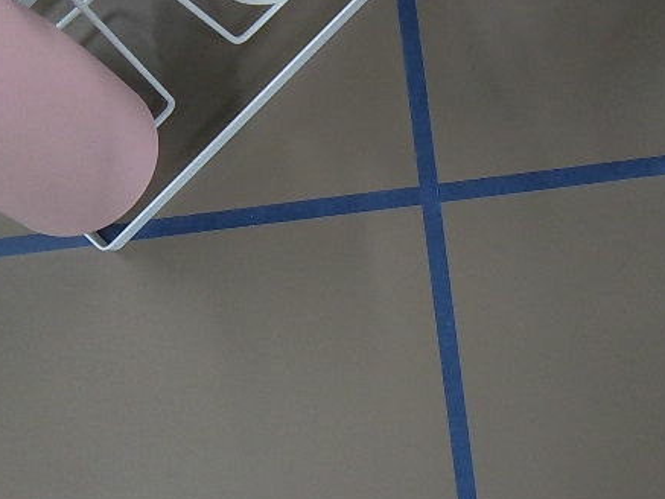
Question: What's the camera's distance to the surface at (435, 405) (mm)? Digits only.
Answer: 368

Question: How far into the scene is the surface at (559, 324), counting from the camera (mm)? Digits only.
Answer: 361

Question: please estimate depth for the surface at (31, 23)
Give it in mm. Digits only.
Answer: 247

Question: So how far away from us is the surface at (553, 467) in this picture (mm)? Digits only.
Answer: 361

